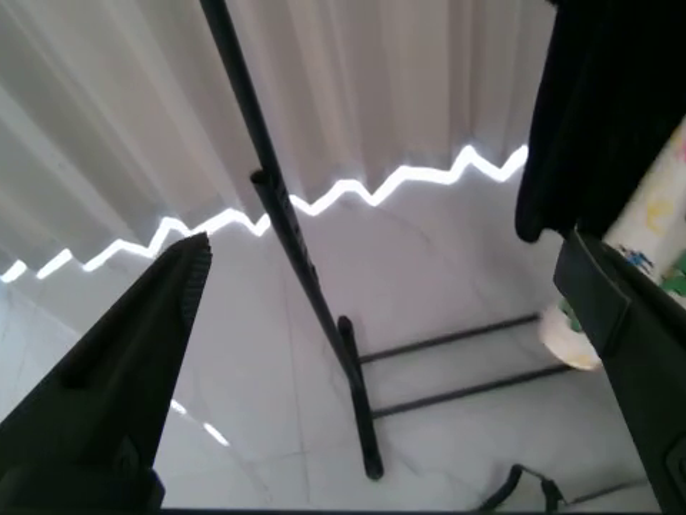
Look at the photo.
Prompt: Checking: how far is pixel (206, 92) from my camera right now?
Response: About 112.4 centimetres.

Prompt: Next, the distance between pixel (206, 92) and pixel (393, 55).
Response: About 46.5 centimetres.

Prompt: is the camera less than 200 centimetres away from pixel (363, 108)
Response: Yes.

